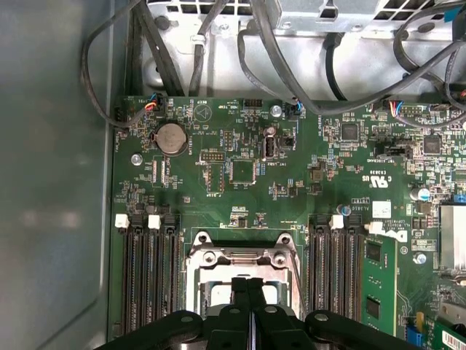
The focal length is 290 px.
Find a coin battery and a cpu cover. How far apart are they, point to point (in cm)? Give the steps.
Coin battery: at (172, 137), depth ~ 19.2 cm
Cpu cover: at (240, 262), depth ~ 19.0 cm
Offset in the image plane ~ 9.4 cm
Depth offset = 19.2 - 19.0 = 0.2 cm
Total distance = sqrt(offset in the image plane**2 + depth offset**2) = sqrt(9.4**2 + 0.2**2) = 9.4 cm
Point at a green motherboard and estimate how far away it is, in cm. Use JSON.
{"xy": [219, 146], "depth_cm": 19.8}
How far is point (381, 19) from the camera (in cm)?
20.8
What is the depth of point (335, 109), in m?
0.19
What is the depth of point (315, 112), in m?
0.18
